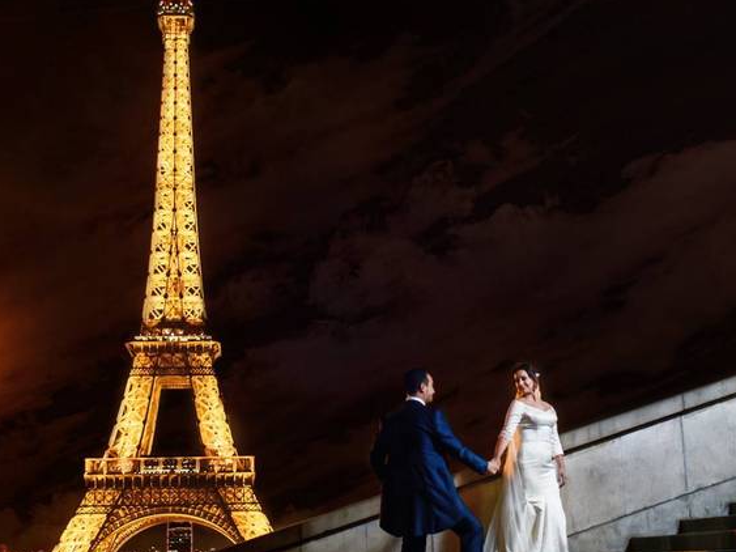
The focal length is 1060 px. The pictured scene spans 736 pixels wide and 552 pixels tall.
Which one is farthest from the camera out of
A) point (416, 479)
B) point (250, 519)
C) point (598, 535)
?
point (250, 519)

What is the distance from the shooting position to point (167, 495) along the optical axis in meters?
44.9

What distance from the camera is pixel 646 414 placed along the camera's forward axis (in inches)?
391

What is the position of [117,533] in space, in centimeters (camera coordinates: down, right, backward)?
(1104, -1078, -4476)

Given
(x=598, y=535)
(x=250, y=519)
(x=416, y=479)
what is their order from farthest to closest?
(x=250, y=519)
(x=598, y=535)
(x=416, y=479)

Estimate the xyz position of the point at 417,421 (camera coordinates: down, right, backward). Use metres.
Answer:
(1.13, 0.38, -8.15)

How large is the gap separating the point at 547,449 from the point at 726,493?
206 cm

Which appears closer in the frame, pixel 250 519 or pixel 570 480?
pixel 570 480

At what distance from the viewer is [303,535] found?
30.2ft

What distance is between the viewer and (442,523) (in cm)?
787

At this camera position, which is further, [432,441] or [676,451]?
[676,451]

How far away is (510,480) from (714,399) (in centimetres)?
236

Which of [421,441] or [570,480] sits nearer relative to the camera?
[421,441]

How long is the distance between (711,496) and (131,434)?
37864 mm

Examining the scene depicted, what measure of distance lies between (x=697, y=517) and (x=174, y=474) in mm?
38089

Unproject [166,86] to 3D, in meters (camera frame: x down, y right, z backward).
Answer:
(-9.18, -9.82, -51.90)

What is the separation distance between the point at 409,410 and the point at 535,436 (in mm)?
1287

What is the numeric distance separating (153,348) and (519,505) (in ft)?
128

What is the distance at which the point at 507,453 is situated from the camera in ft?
29.6

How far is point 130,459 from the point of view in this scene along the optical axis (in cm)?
4527

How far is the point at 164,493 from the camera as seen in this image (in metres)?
45.0

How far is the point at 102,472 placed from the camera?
4495 cm

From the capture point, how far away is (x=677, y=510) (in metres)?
9.66
